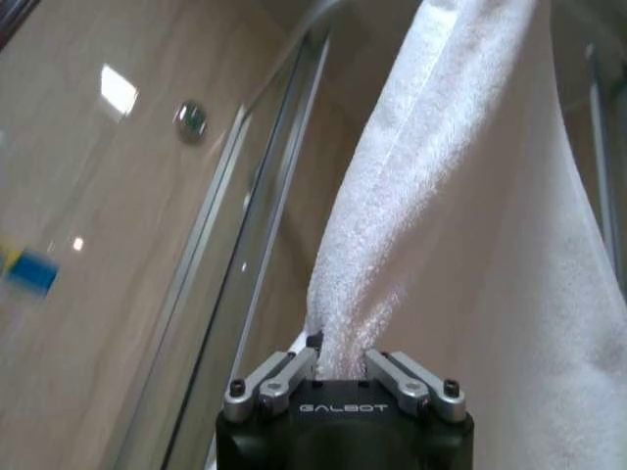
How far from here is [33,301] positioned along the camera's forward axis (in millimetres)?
674

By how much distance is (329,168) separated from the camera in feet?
4.001

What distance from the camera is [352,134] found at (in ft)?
4.322

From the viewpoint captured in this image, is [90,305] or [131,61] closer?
[90,305]

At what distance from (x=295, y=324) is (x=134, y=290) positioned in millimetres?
469

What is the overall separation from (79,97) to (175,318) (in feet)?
1.555

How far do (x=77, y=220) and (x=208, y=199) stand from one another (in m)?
0.305

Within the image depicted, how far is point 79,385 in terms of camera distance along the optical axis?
692 millimetres

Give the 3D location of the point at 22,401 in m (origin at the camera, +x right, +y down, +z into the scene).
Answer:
(-0.593, 0.249, 0.637)

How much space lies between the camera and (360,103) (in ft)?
4.196

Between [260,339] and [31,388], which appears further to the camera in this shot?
[260,339]

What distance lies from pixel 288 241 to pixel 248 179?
0.670ft

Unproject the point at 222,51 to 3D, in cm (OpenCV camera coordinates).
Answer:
(-30.1, -45.2, 102.3)

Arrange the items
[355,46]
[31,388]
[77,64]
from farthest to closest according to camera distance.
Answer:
1. [355,46]
2. [77,64]
3. [31,388]

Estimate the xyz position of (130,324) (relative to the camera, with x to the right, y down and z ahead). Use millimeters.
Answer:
(-451, 158, 767)

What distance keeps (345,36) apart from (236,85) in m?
0.396

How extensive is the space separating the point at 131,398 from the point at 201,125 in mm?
570

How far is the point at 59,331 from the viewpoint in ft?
2.262

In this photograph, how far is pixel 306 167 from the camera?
3.807ft

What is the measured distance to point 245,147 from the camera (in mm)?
989

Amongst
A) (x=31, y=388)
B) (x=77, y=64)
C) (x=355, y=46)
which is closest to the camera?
(x=31, y=388)

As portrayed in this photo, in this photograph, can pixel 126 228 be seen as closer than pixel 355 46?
Yes

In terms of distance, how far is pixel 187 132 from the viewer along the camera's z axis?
0.915 metres
